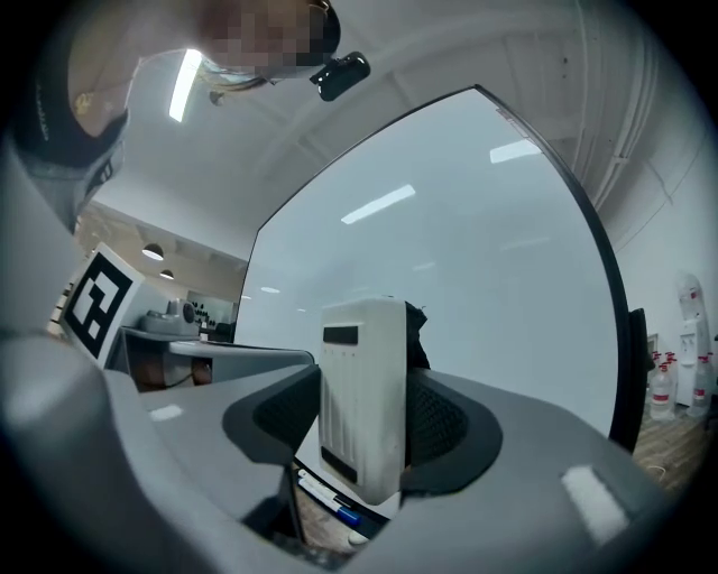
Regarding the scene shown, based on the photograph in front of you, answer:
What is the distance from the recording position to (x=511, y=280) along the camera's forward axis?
181mm

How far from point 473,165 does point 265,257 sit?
81.7 cm

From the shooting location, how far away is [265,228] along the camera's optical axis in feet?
2.71

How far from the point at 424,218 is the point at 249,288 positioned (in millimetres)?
858

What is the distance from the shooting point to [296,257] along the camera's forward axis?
522 millimetres

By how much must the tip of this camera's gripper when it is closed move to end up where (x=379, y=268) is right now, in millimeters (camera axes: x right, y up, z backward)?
(44, 88, -210)

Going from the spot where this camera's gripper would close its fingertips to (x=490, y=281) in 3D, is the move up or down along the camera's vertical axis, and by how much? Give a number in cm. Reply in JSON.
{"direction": "up", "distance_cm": 6.0}

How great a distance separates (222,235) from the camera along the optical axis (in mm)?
2318

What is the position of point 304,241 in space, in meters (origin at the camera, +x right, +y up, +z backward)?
(-0.177, 0.144, -0.512)

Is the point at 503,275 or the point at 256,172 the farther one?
the point at 256,172

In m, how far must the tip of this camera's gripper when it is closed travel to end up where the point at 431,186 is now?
0.32

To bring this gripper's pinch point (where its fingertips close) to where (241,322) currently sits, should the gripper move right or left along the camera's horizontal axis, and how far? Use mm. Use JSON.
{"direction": "left", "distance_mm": 609}

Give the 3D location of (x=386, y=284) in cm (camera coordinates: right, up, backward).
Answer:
(4.7, 0.5, -30.1)

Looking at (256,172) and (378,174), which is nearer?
(378,174)

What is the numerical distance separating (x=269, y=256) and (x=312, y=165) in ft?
9.65

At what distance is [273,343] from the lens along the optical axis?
0.53 meters

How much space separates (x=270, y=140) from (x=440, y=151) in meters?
3.14

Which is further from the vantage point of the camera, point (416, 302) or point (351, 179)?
point (351, 179)

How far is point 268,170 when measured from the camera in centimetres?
249.5

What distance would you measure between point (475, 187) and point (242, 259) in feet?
10.80

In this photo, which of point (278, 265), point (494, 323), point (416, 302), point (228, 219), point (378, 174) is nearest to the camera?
point (494, 323)

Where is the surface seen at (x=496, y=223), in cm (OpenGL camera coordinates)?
(19.9, 9.3, -20.0)

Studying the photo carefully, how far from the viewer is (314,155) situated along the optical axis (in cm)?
249.2

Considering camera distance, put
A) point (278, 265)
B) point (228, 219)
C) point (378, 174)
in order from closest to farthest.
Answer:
point (378, 174) → point (278, 265) → point (228, 219)

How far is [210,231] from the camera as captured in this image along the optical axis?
214.7cm

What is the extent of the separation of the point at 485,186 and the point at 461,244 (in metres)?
0.11

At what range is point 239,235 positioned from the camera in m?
2.56
